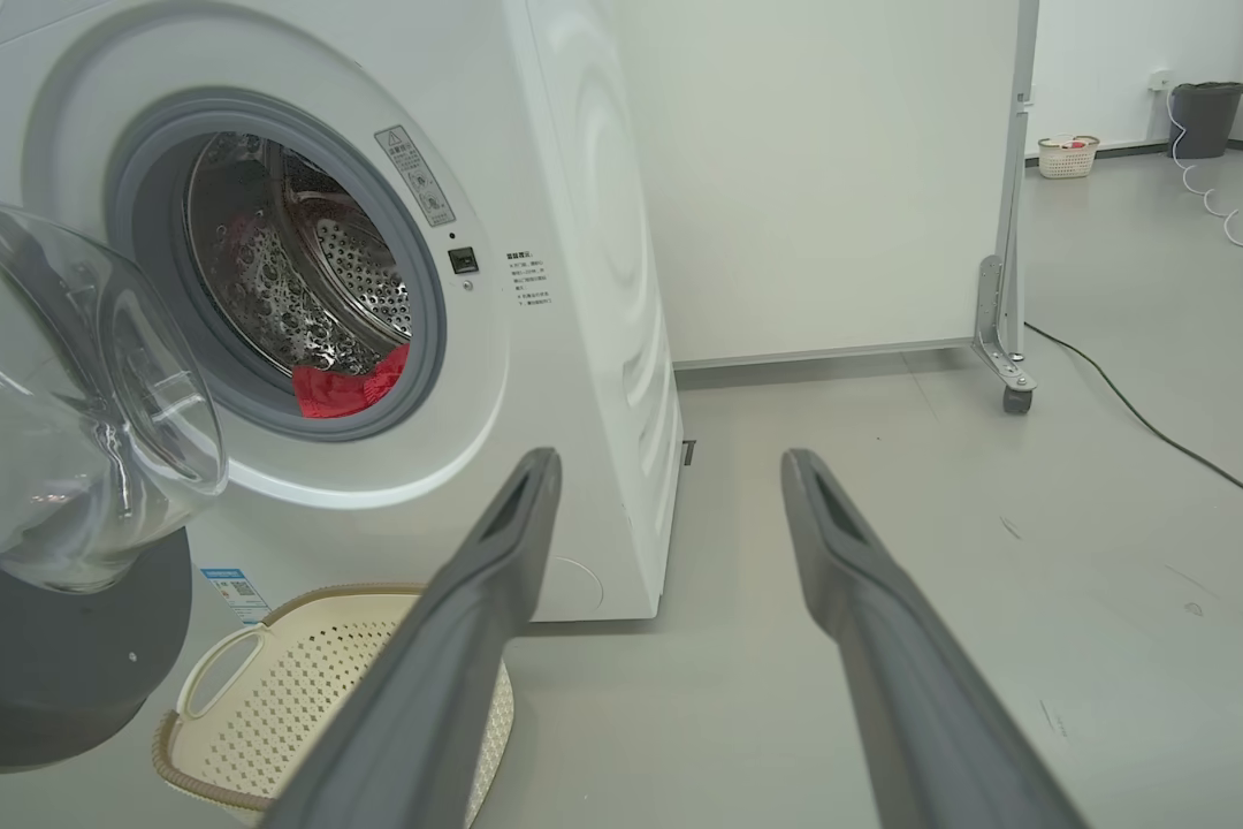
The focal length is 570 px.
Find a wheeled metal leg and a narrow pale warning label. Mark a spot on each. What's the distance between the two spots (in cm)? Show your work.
Wheeled metal leg: at (989, 283), depth ≈ 93.7 cm
Narrow pale warning label: at (396, 142), depth ≈ 41.9 cm
Offset in the image plane ≈ 75.5 cm
Depth offset = 93.7 - 41.9 = 51.8 cm
Straight-line distance = √(offset in the image plane² + depth offset²) = √(75.5² + 51.8²) = 91.6 cm
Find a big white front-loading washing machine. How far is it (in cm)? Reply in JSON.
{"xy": [350, 165], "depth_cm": 43.0}
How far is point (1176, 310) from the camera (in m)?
1.060
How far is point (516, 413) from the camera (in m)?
0.511
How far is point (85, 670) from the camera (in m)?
0.303
